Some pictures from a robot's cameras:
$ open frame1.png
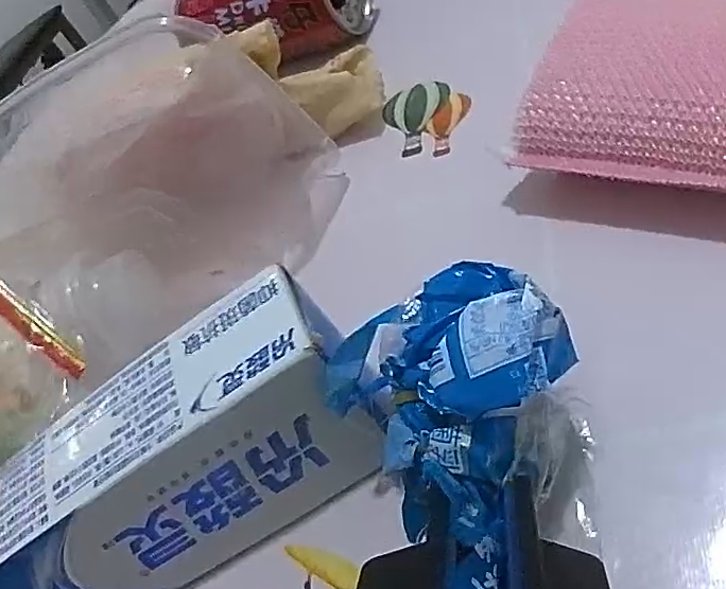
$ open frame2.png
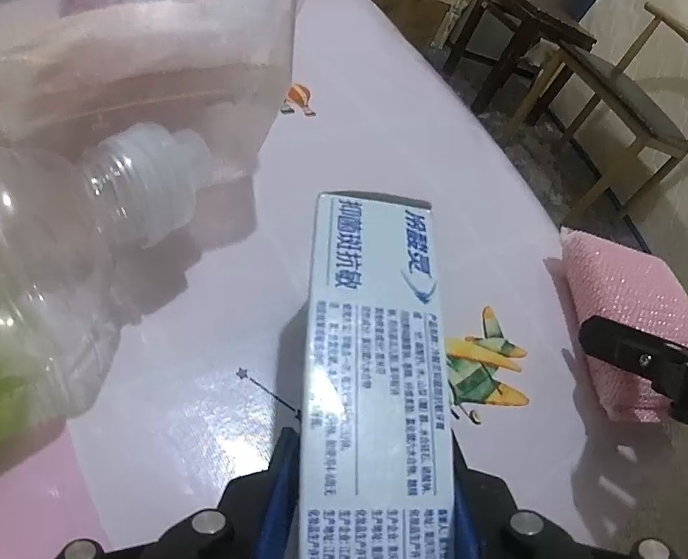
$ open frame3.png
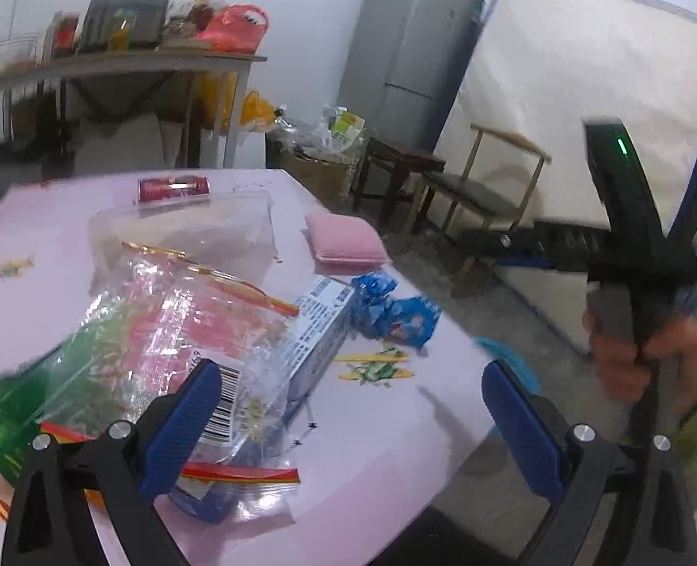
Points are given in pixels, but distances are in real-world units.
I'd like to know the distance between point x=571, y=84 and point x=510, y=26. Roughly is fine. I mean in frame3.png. A string stretched from point x=571, y=84 to point x=510, y=26 would measure 582mm.
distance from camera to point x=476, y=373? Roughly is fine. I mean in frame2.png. The camera sees point x=476, y=373 at a depth of 168mm.
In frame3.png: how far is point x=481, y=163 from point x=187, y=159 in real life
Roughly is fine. A straight line from point x=187, y=159 to point x=481, y=163 would be 1559mm long.
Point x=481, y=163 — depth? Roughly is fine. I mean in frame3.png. Measured from the camera, point x=481, y=163 is 1574mm away.
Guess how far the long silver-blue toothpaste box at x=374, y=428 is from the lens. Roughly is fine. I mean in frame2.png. Measured from the camera, the long silver-blue toothpaste box at x=374, y=428 is 89mm away.
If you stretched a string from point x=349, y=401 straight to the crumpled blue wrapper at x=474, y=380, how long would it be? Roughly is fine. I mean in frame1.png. Between point x=349, y=401 and the crumpled blue wrapper at x=474, y=380, the distance is 31mm.
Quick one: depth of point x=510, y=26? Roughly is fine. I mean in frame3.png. The image puts point x=510, y=26 at a depth of 1258mm.
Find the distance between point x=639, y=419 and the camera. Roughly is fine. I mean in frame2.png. The camera's distance to point x=639, y=419 comes out to 157mm.
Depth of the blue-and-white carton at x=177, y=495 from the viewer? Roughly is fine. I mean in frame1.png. Seen from the camera, the blue-and-white carton at x=177, y=495 lies at a depth of 145mm.
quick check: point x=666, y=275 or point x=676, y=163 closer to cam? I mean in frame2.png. Checking point x=666, y=275 against point x=676, y=163, the one with less depth is point x=666, y=275.
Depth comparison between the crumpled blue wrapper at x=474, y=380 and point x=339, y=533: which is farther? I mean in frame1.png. Of the crumpled blue wrapper at x=474, y=380 and point x=339, y=533, the camera is farther from point x=339, y=533.
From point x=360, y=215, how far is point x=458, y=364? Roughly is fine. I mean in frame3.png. Point x=458, y=364 lies at a distance from point x=360, y=215 of about 1537mm.
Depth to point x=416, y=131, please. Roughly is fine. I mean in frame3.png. The distance between the lens and point x=416, y=131 is 1880mm.
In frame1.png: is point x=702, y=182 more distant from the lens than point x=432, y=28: no
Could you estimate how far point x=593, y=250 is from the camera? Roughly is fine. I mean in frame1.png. The z-distance from the camera to point x=593, y=250 is 177mm.
